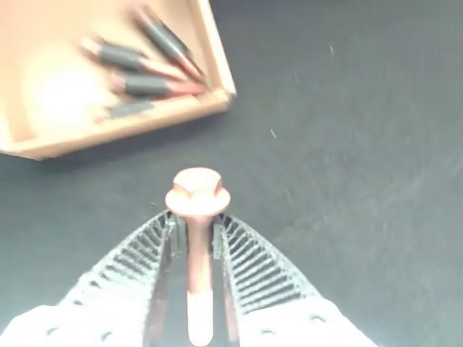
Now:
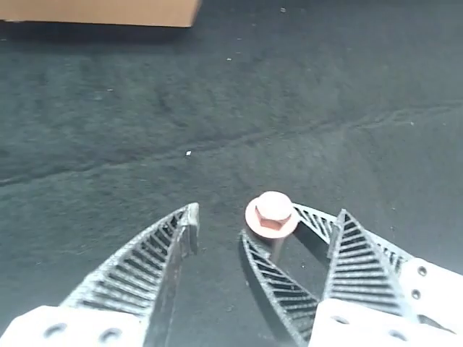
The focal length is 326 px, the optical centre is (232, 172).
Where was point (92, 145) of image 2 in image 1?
hidden
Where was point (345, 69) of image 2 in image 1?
[420, 109]
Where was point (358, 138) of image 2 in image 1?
[437, 201]
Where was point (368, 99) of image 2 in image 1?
[451, 145]
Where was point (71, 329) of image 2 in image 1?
on the gripper
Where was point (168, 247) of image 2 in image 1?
on the gripper
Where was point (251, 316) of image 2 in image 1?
out of view
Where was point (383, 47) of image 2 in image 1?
out of view
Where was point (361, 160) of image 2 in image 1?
[440, 230]
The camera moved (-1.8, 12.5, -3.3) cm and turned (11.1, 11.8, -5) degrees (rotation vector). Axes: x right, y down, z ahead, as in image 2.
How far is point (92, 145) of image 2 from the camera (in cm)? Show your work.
Match in image 1: hidden, so can't triangulate
Depth by eye ≈ 24.4 cm
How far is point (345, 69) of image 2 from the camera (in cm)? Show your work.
Match in image 1: (420, 109)
Lens distortion: small
With the camera's turn undone = (420, 109) rotated by (-11.1, -11.8, 5) degrees = (339, 188)
Parallax in y = 188 - 69 = 119 px
Pixels from centre = 188 - 172 = 16 px
Depth = (focal length · move down - pixels from centre · move ahead) / parallax = (326 · 12.5 - 16 · (-3.3)) / 119 = (4075 - (-52.8)) / 119 = 4127.8 / 119 = 34.7 cm
